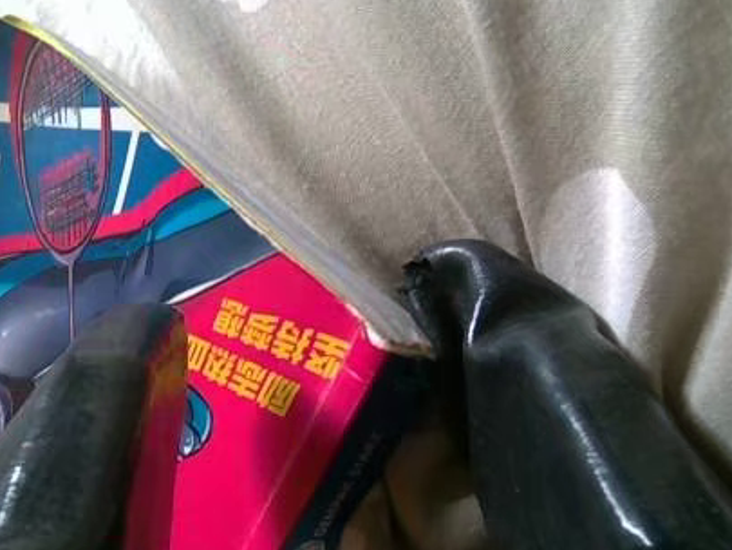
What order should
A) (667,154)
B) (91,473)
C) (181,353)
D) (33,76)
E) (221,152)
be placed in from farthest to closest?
(33,76), (221,152), (181,353), (667,154), (91,473)

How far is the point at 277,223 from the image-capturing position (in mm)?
110

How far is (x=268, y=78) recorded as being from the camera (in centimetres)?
12.3

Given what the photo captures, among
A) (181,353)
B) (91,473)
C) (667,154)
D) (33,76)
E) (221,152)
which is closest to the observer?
(91,473)

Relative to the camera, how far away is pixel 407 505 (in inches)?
3.93

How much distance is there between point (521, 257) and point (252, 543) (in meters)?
0.055

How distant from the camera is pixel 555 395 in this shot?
7.0cm

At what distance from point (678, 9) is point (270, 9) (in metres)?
0.069

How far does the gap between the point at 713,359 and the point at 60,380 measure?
0.211 feet

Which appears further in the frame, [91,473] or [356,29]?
[356,29]

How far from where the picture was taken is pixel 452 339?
9.7 centimetres

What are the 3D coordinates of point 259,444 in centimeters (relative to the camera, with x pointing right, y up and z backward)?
(-1.6, -2.5, -10.3)

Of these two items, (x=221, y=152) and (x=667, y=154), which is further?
(x=221, y=152)

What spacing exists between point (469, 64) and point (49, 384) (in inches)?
2.52

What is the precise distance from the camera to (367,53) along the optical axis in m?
0.108

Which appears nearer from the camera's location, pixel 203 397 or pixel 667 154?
pixel 667 154

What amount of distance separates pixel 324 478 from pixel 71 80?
109 mm

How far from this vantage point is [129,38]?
0.489 feet

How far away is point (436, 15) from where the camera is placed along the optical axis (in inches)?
3.84

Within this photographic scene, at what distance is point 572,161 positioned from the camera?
0.283 ft

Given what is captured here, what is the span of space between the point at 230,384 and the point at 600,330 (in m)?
0.056

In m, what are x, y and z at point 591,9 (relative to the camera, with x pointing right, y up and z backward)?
(0.024, 0.029, -0.082)

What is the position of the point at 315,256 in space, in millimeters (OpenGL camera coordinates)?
(-8, 3, -103)
